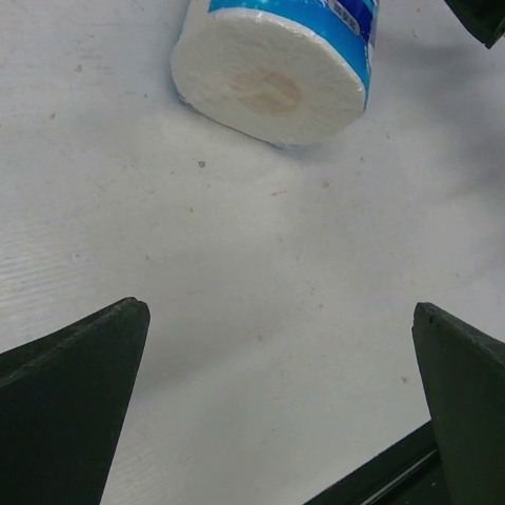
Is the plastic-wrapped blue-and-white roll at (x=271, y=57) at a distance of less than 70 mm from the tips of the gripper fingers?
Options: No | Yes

No

